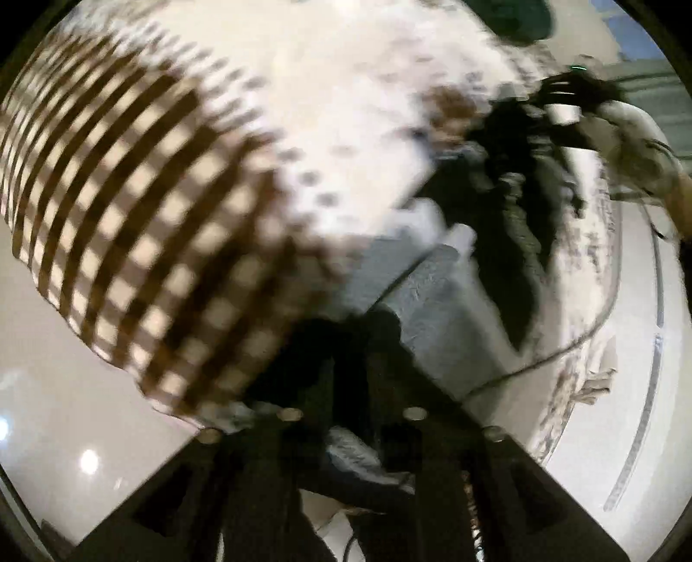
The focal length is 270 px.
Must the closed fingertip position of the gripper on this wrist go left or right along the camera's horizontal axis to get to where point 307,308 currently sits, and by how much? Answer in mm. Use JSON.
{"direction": "left", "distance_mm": 23}

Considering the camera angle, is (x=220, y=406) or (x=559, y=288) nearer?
(x=220, y=406)

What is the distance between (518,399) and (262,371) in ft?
1.168

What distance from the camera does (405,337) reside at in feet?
0.582

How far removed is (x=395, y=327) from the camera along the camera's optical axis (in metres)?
0.172

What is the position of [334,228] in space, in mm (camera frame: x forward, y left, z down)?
(158, 8, -39)

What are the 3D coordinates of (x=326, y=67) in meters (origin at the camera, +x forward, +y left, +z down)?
(0.150, 0.017, -0.174)

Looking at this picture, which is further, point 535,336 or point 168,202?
point 535,336

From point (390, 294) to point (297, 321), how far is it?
6.2cm

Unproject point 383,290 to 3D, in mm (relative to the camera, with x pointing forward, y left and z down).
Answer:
(172, -23, -2)

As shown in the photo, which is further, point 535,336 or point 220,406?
point 535,336

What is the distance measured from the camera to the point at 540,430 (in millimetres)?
390

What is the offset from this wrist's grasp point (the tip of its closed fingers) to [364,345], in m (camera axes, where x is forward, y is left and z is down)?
(0.030, -0.011, -0.003)

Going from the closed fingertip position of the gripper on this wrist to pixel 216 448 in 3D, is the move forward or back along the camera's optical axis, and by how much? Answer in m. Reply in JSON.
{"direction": "back", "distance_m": 0.074}

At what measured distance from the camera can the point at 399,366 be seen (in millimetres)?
171

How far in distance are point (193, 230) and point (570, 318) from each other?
0.647 meters

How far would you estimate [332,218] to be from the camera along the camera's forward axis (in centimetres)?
15.7

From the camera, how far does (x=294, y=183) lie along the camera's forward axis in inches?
5.68

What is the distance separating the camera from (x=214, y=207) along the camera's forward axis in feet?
0.413

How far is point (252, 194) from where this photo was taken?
0.134 metres

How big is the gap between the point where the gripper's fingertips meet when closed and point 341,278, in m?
0.054

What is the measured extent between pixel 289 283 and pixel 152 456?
0.508ft

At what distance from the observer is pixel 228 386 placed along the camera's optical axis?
0.440 feet

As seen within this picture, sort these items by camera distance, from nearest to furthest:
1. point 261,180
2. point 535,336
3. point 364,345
point 261,180 → point 364,345 → point 535,336

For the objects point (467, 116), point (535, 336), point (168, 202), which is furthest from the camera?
point (535, 336)

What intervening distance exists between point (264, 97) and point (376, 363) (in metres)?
0.168

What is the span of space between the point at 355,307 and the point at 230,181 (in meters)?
0.106
